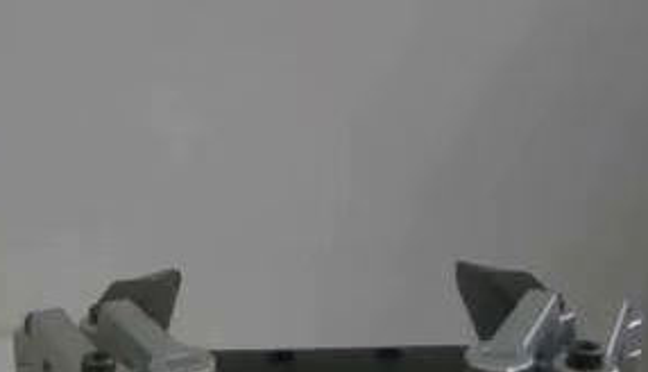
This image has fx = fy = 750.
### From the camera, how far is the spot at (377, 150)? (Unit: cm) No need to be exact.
56 cm

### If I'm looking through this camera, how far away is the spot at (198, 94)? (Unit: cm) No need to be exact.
53 cm

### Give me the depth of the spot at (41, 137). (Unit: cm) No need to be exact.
52 cm

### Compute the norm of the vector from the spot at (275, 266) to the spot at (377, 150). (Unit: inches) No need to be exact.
5 in

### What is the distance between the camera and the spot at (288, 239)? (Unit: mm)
568 mm

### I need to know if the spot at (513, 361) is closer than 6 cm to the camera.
no

